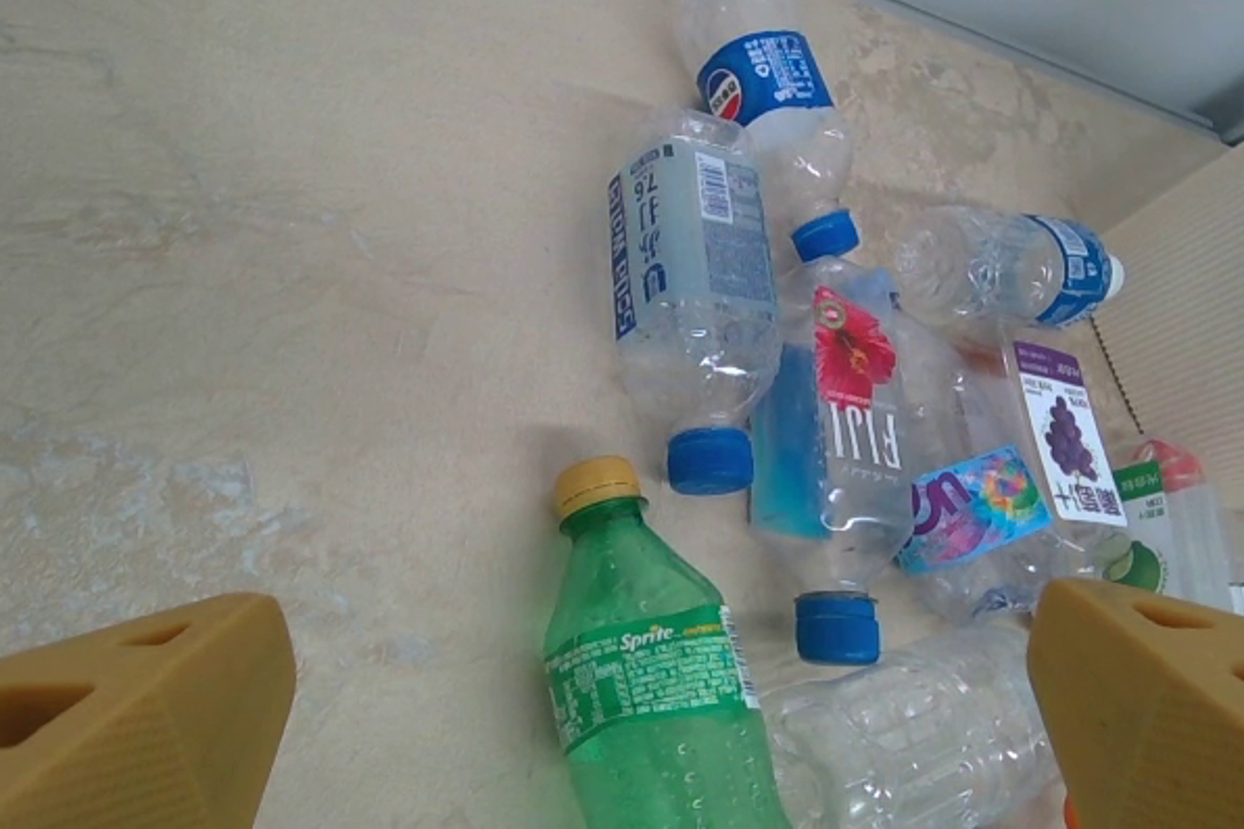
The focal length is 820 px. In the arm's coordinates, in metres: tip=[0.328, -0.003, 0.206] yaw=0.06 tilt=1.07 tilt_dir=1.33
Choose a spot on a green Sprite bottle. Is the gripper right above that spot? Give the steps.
Green Sprite bottle: pixel (650, 673)
Spot straight below the gripper: (347, 728)
Error right in the image: about 0.074 m
Error up in the image: about 0.015 m
Image right, in the arm's axes = (cos(yaw), sin(yaw)) = (cos(0.06), sin(0.06)) = (0.998, 0.060)
Image up, in the arm's axes = (-sin(yaw), cos(yaw)) = (-0.060, 0.998)
Move = error right * image right + error up * image up = 0.074 * (0.998, 0.060) + 0.015 * (-0.060, 0.998) = (0.073, 0.019) m
Goal = tip + move = (0.328, -0.003) + (0.073, 0.019) = (0.401, 0.016) m
Distance to move = sqrt(0.073^2 + 0.019^2) = 0.075 m
Lined up (within 0.02 m)? 0.075 >= 0.02, so no
